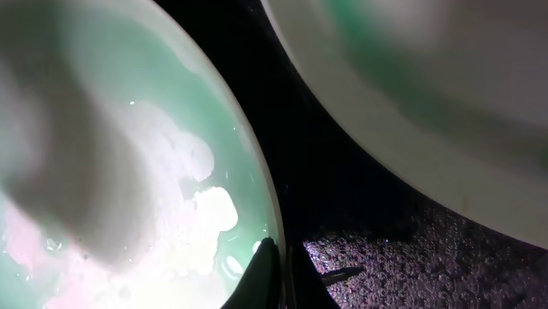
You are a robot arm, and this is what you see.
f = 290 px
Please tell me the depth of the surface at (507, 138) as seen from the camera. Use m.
The depth is 0.076 m.
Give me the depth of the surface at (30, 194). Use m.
Roughly 0.122 m.
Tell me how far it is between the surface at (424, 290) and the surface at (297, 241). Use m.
The distance is about 0.049 m.
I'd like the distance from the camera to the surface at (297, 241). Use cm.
Maybe 8.7 cm.
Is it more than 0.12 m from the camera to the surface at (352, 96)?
No.
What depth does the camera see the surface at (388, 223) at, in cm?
It's roughly 9.6 cm from the lens.
